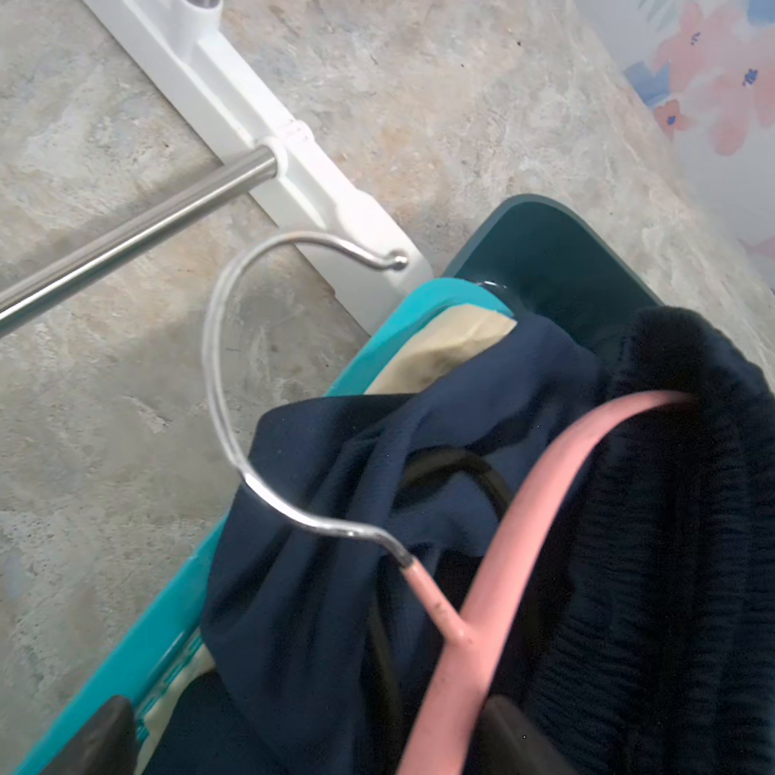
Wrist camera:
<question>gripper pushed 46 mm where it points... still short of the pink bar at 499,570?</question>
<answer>no</answer>
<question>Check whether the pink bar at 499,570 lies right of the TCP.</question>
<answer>yes</answer>
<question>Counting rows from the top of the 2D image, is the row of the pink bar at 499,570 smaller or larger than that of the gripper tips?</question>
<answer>smaller</answer>
